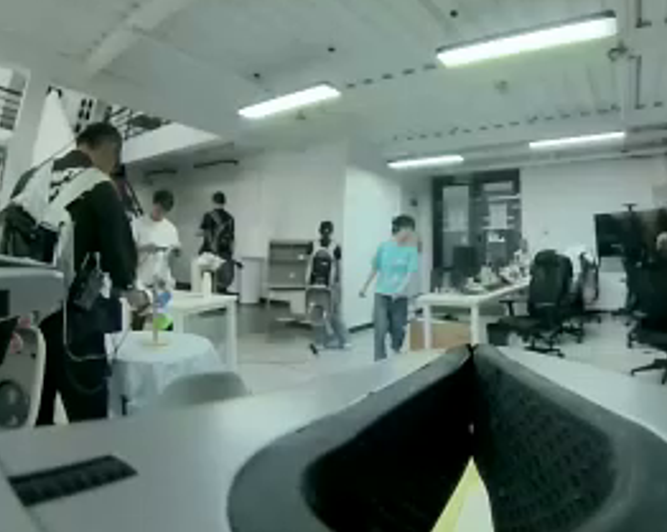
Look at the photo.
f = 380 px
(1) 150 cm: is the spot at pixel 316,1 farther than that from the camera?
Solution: Yes.
